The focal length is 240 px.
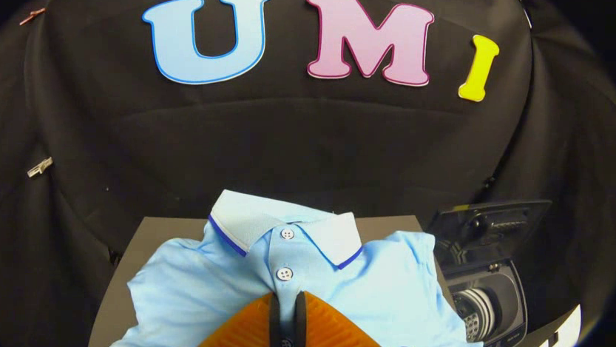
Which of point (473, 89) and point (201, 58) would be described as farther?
point (473, 89)

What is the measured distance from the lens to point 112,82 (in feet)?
1.397

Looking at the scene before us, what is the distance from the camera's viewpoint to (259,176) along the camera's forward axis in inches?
28.46

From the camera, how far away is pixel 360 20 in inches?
18.27

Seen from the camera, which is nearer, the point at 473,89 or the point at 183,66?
the point at 183,66

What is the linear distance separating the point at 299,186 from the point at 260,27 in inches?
21.69

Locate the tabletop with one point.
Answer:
(109,319)

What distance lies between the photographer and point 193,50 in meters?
0.455

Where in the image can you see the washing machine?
[489, 297]

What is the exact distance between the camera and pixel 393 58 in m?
0.541

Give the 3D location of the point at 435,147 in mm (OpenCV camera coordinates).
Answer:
(431, -106, 715)

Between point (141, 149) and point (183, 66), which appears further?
point (141, 149)

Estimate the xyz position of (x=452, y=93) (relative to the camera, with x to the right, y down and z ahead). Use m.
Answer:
(0.456, -0.294, 0.602)

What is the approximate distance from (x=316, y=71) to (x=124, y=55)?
1.692 ft

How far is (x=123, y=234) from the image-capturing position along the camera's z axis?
2.532 feet

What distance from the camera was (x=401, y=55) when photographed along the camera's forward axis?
53.3 cm

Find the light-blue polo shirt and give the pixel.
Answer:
(196, 289)

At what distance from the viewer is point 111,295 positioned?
0.186m

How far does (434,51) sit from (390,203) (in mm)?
618

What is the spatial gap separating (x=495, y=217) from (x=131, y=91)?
870 millimetres
